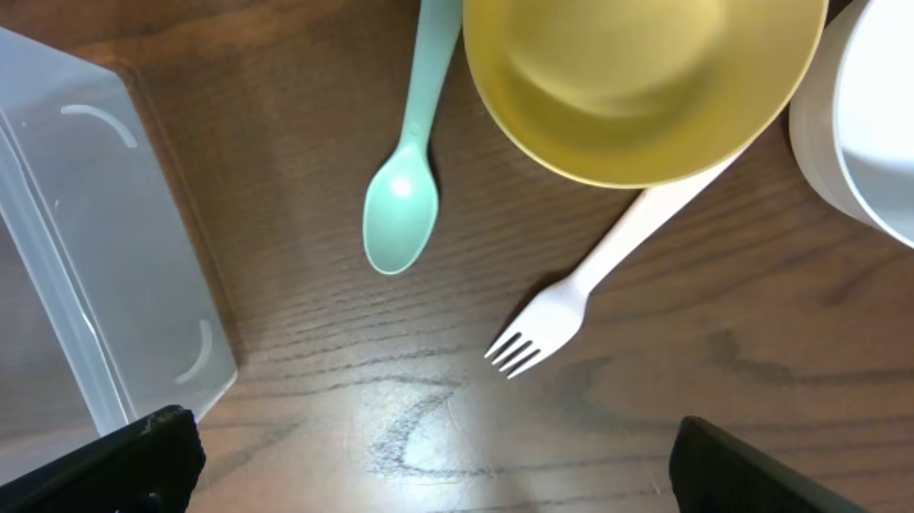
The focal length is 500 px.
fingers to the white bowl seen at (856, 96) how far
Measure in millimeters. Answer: The gap from the gripper tips to the white bowl seen at (856, 96) is around 236mm.
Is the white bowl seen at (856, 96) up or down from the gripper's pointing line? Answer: To aim directly at the white bowl seen at (856, 96), the end effector must shift, in its own frame, up.
